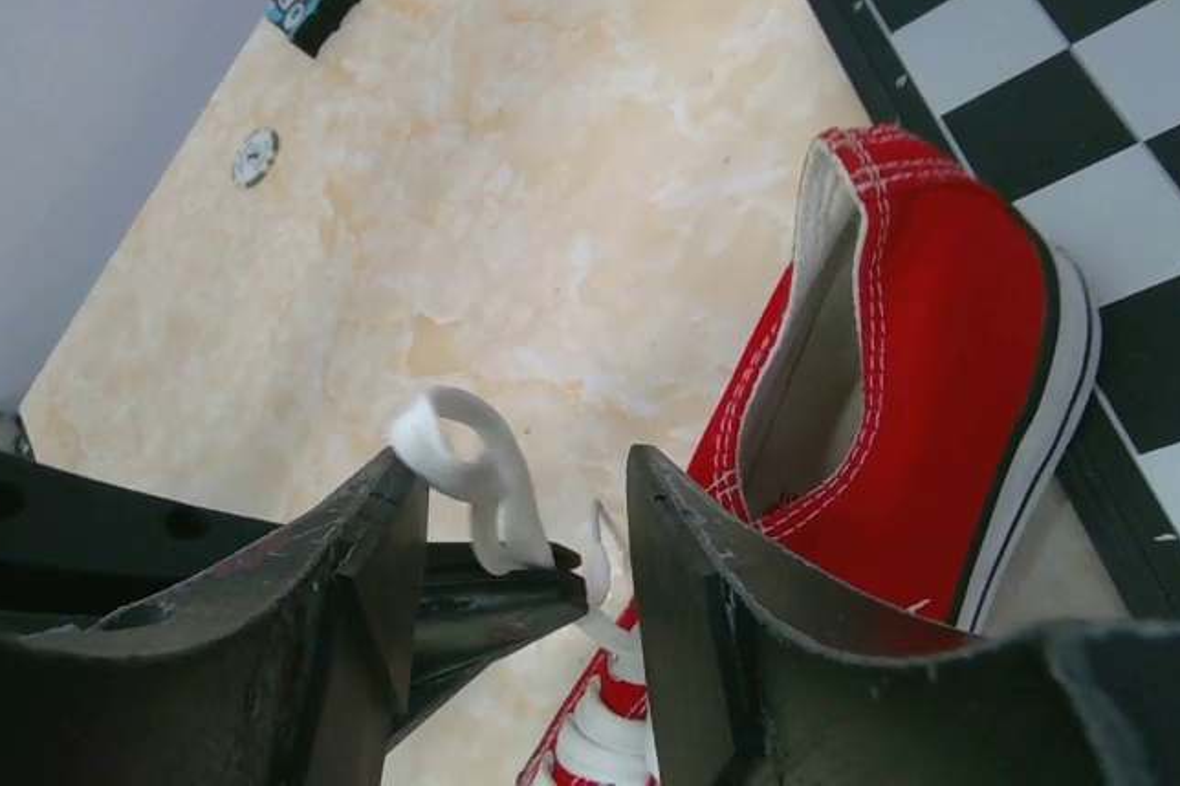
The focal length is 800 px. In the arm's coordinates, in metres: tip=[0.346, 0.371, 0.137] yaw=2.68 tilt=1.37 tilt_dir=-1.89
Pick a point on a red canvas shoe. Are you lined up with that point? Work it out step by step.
Red canvas shoe: pixel (922, 347)
Spot straight below the gripper: (747, 565)
Error right in the picture: about 0.068 m
Error up in the picture: about 0.024 m
Picture right, in the arm's axes = (cos(yaw), sin(yaw)) = (cos(2.68), sin(2.68)) = (-0.895, 0.445)
Picture up, in the arm's axes = (-sin(yaw), cos(yaw)) = (-0.445, -0.895)
Move = error right * picture right + error up * picture up = 0.068 * (-0.895, 0.445) + 0.024 * (-0.445, -0.895) = (-0.072, 0.009) m
New position = tip + move = (0.346, 0.371) + (-0.072, 0.009) = (0.274, 0.380) m
Distance to move = sqrt((-0.072)^2 + 0.009^2) = 0.073 m
Lined up (within 0.02 m)? 0.073 >= 0.02, so no
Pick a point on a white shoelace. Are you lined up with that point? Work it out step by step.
White shoelace: pixel (603, 750)
Spot straight below the gripper: (747, 565)
Error right in the picture: about -0.020 m
Error up in the picture: about -0.049 m
Picture right, in the arm's axes = (cos(yaw), sin(yaw)) = (cos(2.68), sin(2.68)) = (-0.895, 0.445)
Picture up, in the arm's axes = (-sin(yaw), cos(yaw)) = (-0.445, -0.895)
Move = error right * picture right + error up * picture up = -0.020 * (-0.895, 0.445) + (-0.049) * (-0.445, -0.895) = (0.040, 0.035) m
New position = tip + move = (0.346, 0.371) + (0.040, 0.035) = (0.386, 0.406) m
Distance to move = sqrt(0.040^2 + 0.035^2) = 0.053 m
Lined up (within 0.02 m)? 0.053 >= 0.02, so no
